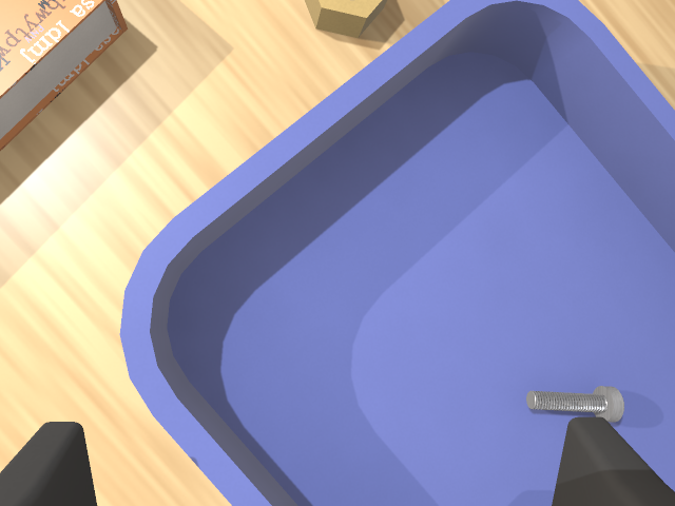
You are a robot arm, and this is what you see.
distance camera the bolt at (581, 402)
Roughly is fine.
In camera coordinates, the bolt at (581, 402) has a depth of 18 centimetres.
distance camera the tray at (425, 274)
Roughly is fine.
In camera coordinates, the tray at (425, 274) has a depth of 18 centimetres.
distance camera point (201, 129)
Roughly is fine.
In camera coordinates, point (201, 129) has a depth of 18 centimetres.
